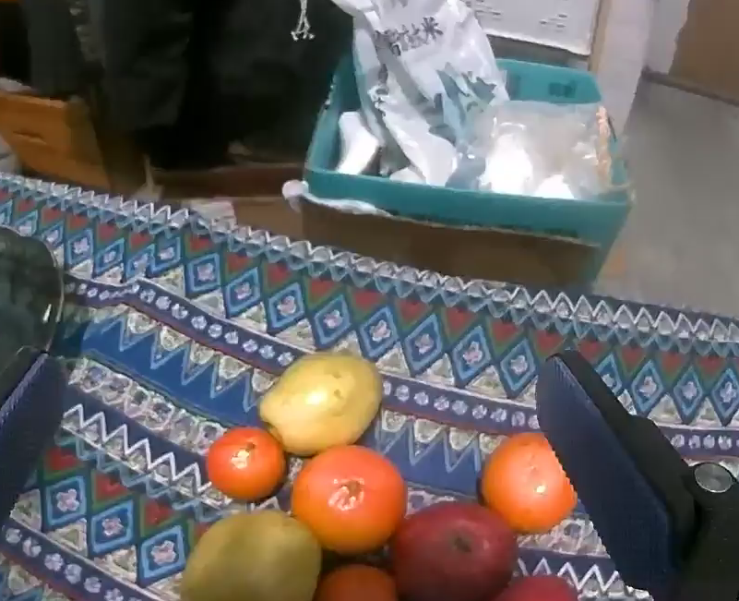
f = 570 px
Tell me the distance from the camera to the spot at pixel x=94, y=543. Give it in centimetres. 30.0cm.
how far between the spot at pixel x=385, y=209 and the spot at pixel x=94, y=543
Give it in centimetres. 42.6cm.
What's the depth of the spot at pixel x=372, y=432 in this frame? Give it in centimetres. 39.1cm.
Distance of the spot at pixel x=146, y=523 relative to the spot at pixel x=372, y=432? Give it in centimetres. 16.3cm.
